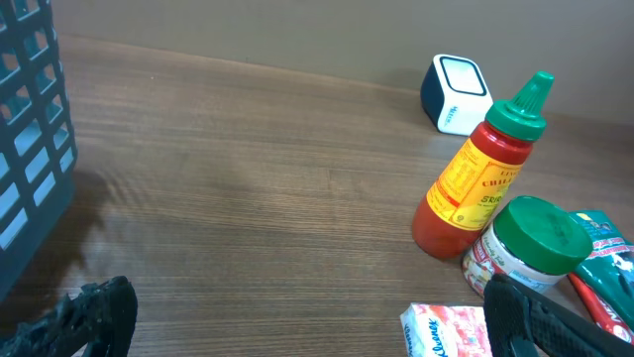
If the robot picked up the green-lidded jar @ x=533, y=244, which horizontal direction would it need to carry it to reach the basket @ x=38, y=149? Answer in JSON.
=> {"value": "left"}
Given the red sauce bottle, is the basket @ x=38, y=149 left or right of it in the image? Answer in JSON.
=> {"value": "left"}
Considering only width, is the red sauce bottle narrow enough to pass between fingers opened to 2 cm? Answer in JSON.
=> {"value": false}
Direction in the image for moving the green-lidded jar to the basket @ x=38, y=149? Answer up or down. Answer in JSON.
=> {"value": "up"}
